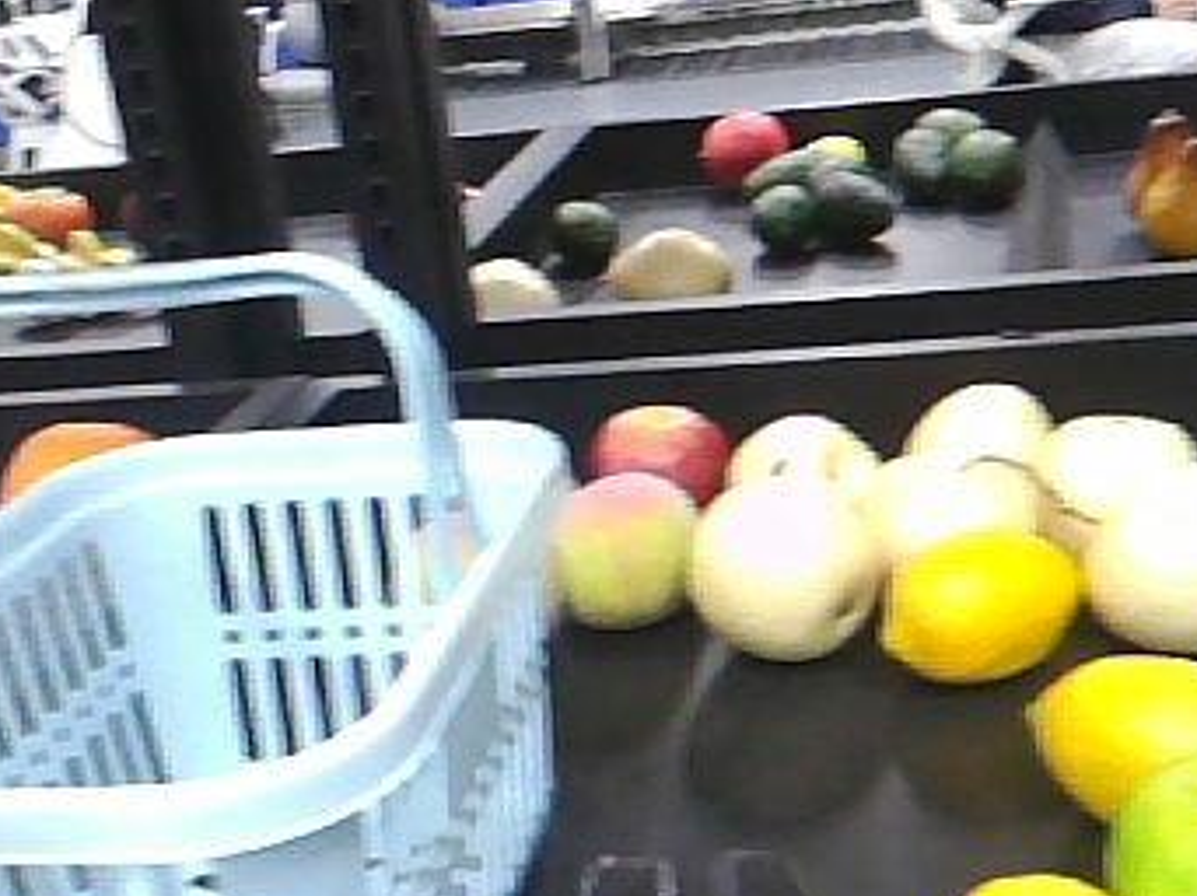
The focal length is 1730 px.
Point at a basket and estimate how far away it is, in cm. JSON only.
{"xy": [145, 810], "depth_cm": 40.1}
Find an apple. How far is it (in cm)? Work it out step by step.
Location: (628, 523)
Edges: (623, 470), (623, 628)
Span in pixels = 628 - 470 = 158 px
Actual span ≈ 7.8 cm
Distance = focal length × actual span / span in pixels = 1730 × 7.8 / 158 = 85.4 cm
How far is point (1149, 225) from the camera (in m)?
1.307
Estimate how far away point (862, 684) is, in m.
0.749
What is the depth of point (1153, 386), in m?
0.948
